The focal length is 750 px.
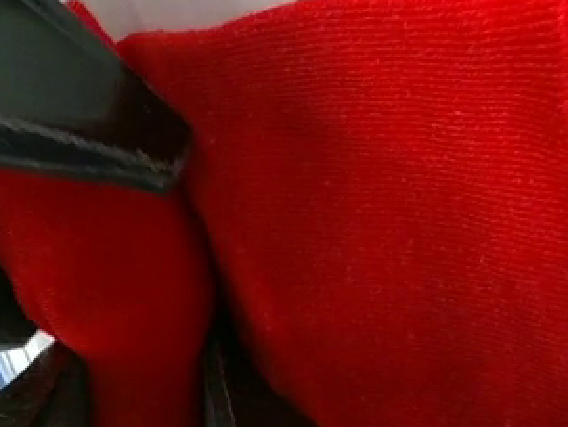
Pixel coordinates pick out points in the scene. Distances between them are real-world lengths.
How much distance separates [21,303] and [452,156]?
7.4 cm

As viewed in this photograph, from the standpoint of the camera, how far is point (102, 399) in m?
0.118

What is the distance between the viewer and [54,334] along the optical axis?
115 millimetres

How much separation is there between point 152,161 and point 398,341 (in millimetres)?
40

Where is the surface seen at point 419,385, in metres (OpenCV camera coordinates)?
(0.017, 0.023, 0.101)

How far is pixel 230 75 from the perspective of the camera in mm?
101

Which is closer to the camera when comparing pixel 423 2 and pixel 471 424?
pixel 423 2

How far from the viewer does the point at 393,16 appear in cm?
8.0

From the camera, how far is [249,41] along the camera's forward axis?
0.096m

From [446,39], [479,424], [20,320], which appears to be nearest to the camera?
[446,39]

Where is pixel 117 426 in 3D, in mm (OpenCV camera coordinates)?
(-27, 35, 120)

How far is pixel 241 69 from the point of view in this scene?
9.9 centimetres

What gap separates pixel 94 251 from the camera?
0.112 metres

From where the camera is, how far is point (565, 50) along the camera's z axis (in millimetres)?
70

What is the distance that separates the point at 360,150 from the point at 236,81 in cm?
2.1

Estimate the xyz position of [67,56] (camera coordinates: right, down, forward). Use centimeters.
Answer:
(-2.8, -2.0, 9.6)

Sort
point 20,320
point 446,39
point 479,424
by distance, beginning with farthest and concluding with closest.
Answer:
point 20,320 > point 479,424 > point 446,39

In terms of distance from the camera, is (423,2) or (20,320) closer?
(423,2)

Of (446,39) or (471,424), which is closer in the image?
(446,39)

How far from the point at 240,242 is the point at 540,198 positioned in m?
0.047

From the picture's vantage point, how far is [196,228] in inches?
4.70
